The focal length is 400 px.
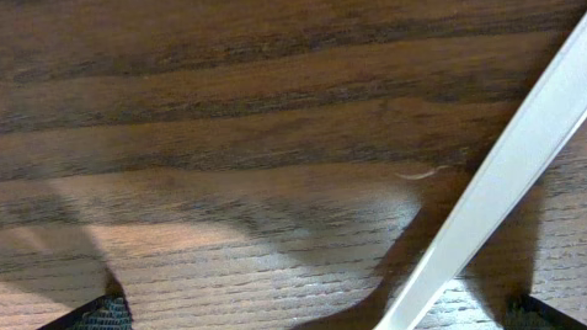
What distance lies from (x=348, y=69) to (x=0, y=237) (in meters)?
0.08

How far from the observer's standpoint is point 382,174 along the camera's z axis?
7.7 cm

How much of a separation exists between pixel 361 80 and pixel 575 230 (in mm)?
58

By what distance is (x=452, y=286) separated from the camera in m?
0.09

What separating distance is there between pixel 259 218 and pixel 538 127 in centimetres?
5.6

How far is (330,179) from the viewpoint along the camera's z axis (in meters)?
0.08

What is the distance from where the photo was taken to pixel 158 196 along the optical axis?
8.2 cm

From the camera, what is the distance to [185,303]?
0.10 metres

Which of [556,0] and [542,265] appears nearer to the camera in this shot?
[556,0]

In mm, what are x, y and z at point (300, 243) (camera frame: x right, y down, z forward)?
(2, 17, 86)

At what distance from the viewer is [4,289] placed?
96mm

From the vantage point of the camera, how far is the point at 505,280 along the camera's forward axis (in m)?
0.09

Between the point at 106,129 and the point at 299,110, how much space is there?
36 mm

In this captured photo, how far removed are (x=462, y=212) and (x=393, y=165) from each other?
18 millimetres

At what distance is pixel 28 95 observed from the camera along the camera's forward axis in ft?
0.24

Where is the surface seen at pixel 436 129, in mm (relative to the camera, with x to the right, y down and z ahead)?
(26, -6, 72)

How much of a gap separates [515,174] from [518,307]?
0.111 feet

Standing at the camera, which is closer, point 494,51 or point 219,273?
point 494,51

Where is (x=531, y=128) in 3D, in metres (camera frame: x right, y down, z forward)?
(0.043, -0.007, 0.071)

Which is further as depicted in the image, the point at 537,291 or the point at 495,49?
the point at 537,291

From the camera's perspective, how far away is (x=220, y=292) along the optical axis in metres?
0.09
